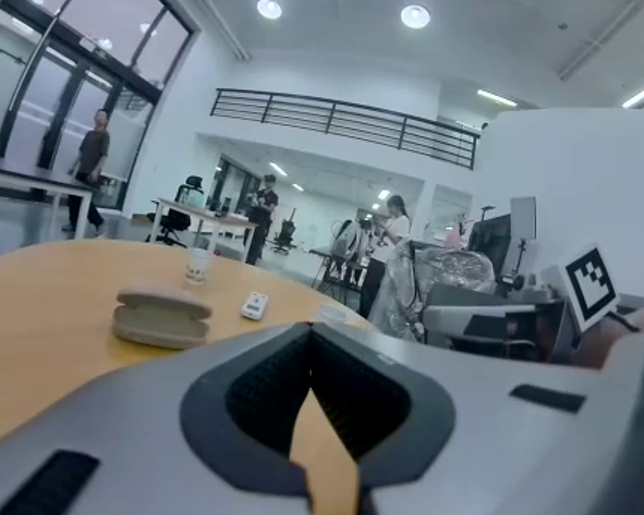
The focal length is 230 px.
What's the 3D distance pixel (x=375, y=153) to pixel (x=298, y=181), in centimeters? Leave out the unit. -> 198.3
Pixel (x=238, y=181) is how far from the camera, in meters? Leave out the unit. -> 5.244
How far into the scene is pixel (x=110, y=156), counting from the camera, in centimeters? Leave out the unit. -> 284.1
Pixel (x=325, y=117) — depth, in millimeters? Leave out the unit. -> 3822
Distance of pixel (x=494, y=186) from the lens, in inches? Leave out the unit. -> 110.3
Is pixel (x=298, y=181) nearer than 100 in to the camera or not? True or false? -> false
